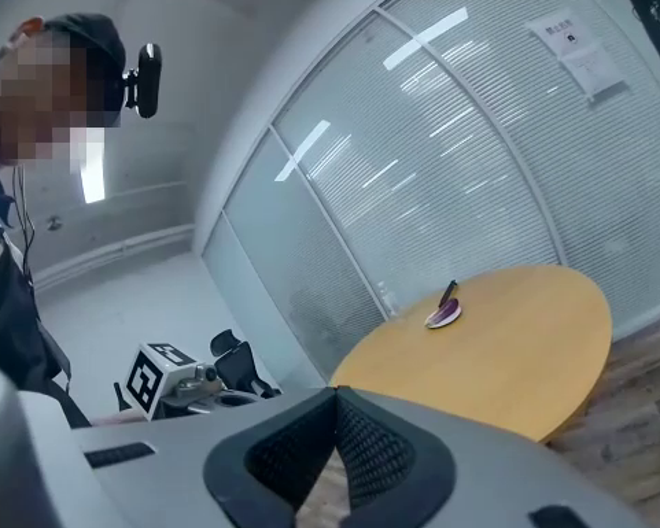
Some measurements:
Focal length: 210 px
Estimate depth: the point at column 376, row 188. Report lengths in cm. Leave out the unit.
123.7
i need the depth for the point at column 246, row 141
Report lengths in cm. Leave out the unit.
175.2
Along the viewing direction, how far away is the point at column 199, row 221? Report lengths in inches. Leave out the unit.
104.7
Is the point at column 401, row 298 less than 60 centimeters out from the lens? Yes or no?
No
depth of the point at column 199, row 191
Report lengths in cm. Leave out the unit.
244.4
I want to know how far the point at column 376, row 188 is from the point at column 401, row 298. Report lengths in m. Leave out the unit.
0.727
